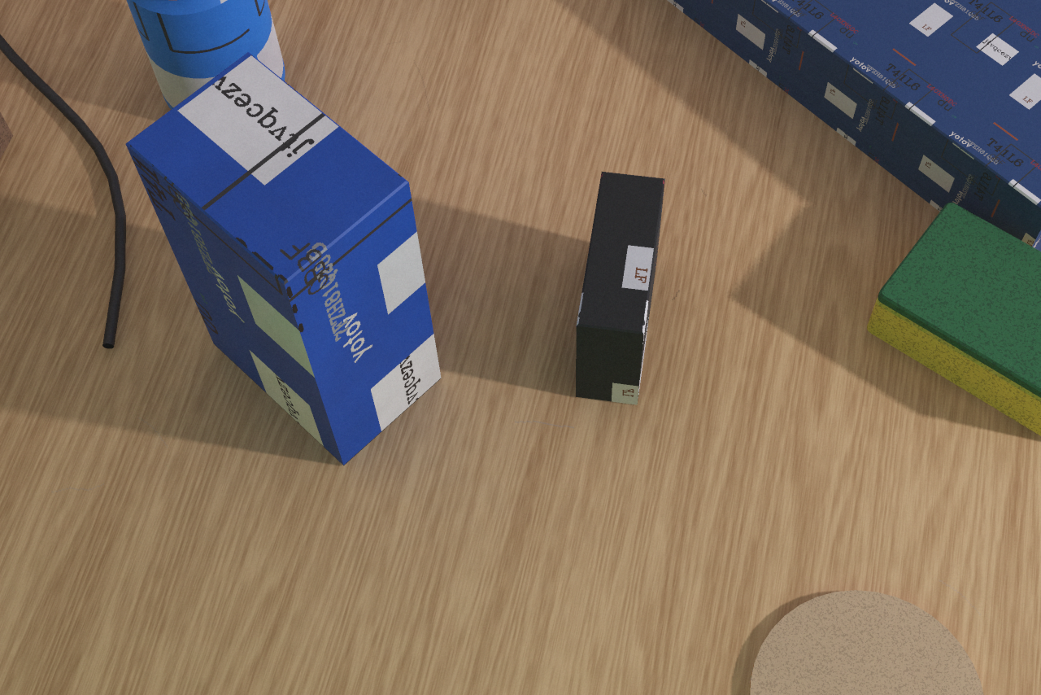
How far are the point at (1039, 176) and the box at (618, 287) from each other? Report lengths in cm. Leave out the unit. 20.8
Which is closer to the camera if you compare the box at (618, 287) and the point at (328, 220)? point at (328, 220)
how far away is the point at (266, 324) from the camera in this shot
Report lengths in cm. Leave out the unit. 57.9
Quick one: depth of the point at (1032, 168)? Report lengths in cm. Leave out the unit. 66.2
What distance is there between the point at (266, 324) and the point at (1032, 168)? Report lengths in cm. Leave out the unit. 35.6
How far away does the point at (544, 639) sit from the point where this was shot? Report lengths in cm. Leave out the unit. 61.3
